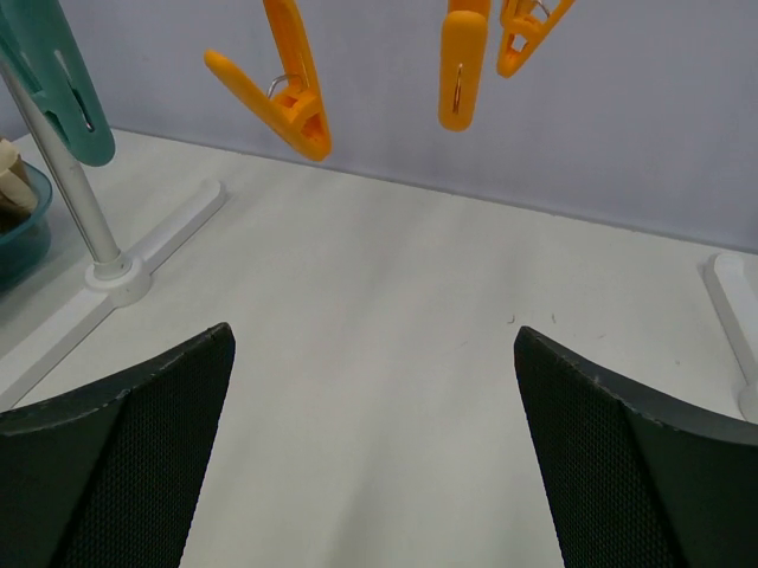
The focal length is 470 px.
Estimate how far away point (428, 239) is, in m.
0.545
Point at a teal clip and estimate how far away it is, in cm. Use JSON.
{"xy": [38, 44], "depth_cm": 15.2}
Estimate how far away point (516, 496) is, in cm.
33.1
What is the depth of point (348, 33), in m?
0.559
